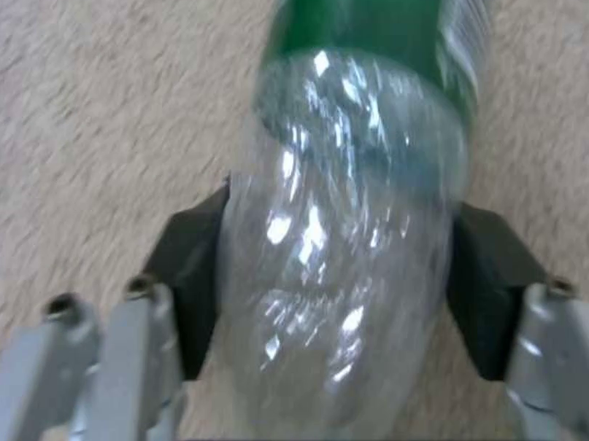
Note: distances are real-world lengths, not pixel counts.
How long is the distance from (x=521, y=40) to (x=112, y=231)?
172mm

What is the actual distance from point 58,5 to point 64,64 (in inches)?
0.99

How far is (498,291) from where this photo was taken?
3.25 inches

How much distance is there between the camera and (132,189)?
14.7cm

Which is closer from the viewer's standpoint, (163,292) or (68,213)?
(163,292)

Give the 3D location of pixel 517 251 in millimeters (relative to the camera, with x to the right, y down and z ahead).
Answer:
(57, 6, 90)

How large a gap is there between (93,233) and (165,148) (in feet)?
0.122

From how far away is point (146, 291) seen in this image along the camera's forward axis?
0.262 feet

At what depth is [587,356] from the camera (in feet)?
0.214

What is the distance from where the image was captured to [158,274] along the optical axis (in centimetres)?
8.5

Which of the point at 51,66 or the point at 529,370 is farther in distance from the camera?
the point at 51,66

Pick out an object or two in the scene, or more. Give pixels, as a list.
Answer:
- green label (360, 19)

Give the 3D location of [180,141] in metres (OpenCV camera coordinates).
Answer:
(-0.047, -0.025, 0.150)

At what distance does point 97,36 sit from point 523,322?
0.182 meters

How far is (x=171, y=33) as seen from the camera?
0.159m

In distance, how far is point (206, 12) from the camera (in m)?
0.160

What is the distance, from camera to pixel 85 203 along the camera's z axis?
0.146 metres
